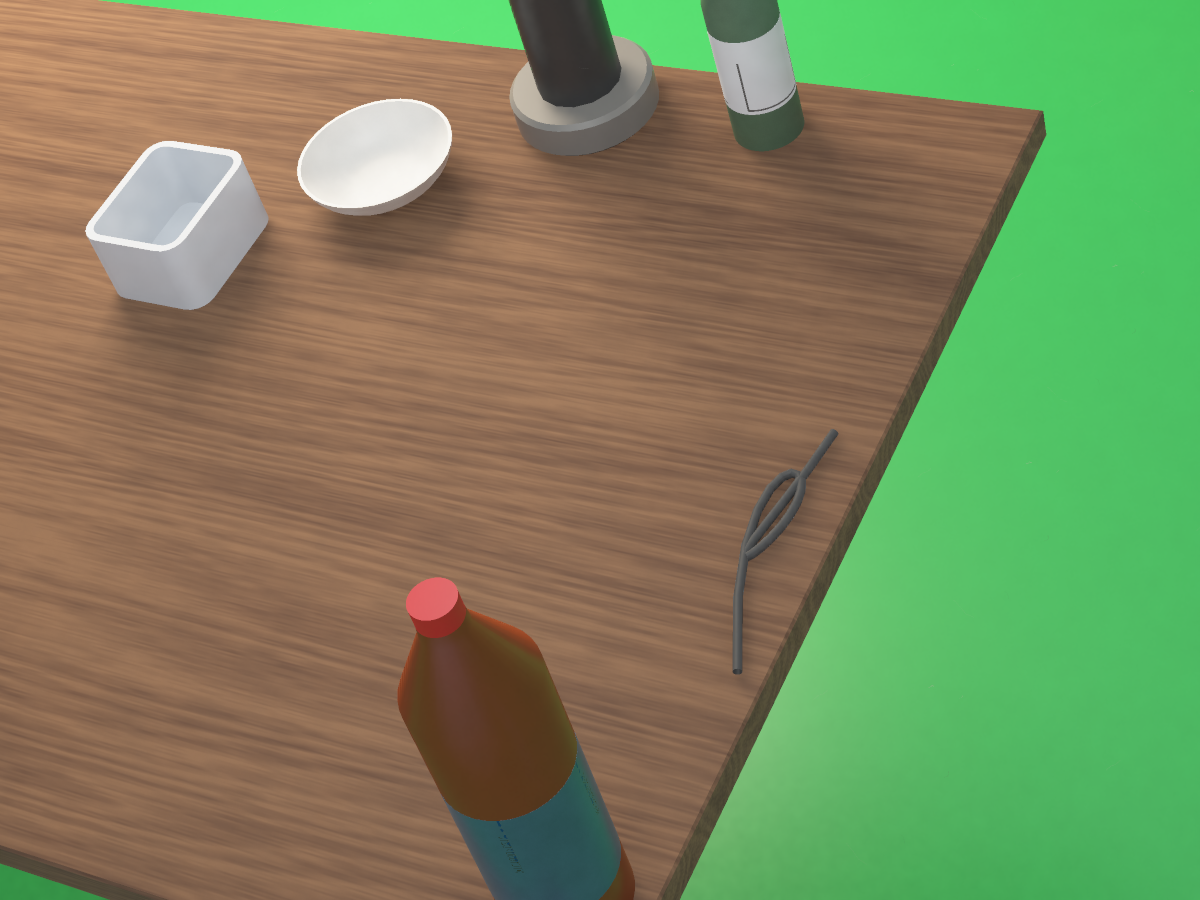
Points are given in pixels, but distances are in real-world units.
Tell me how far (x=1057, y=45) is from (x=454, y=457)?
1.406 metres

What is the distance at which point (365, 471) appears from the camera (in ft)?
6.021

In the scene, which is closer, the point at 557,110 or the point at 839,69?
the point at 557,110

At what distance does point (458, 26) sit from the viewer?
3.267 m

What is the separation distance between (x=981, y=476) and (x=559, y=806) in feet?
3.948

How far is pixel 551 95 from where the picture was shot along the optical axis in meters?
2.014

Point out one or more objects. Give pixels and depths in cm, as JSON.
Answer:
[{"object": "bottle", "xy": [506, 755], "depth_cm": 135.4}, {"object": "bowl", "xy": [376, 157], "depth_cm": 208.3}]

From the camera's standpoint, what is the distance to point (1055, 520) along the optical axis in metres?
2.455

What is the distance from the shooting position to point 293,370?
1931 mm

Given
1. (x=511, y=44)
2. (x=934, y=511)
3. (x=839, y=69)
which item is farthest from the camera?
(x=511, y=44)

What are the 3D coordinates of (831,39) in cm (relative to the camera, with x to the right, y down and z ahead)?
(29.7, -52.7, 305.8)

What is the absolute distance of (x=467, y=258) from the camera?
1.972 meters

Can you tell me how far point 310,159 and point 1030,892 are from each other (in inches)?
36.44

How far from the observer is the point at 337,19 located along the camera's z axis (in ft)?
10.974

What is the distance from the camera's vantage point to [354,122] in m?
2.088

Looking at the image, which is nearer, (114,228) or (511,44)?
(114,228)

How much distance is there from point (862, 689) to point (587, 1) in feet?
2.573

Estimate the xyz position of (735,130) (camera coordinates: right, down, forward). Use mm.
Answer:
(112, -265, 1977)
